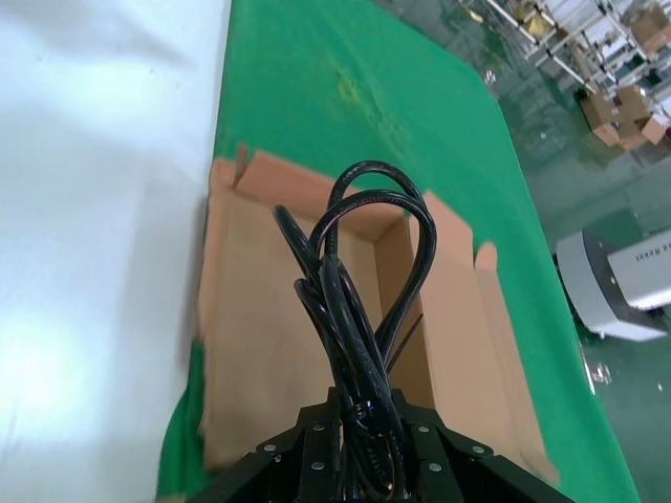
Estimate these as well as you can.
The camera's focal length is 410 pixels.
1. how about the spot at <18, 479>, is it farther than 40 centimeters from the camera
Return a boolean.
false
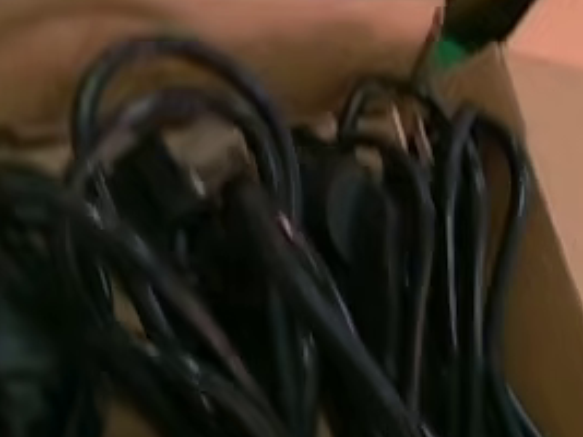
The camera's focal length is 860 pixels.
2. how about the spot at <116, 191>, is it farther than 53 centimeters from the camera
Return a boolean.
false
